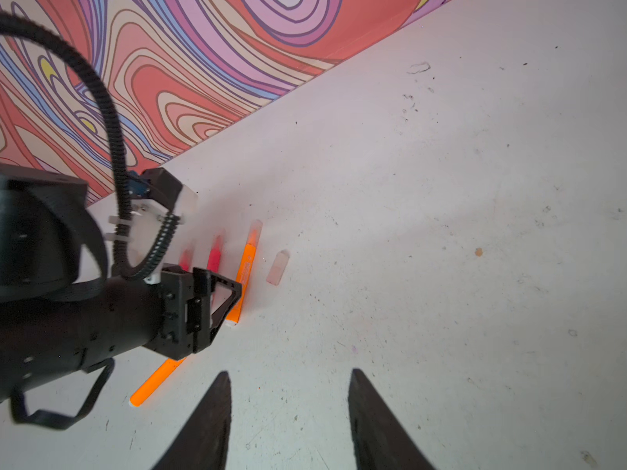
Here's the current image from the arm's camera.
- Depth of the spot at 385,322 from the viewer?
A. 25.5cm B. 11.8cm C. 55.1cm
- A.
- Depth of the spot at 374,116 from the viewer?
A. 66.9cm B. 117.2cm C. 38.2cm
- C.
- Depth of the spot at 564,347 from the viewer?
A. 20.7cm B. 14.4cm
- A.
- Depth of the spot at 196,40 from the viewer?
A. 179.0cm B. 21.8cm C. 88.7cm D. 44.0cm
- D.
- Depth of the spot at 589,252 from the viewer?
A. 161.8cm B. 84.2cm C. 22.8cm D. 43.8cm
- C.
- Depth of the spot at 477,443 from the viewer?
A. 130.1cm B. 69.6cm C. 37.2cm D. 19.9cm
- D.
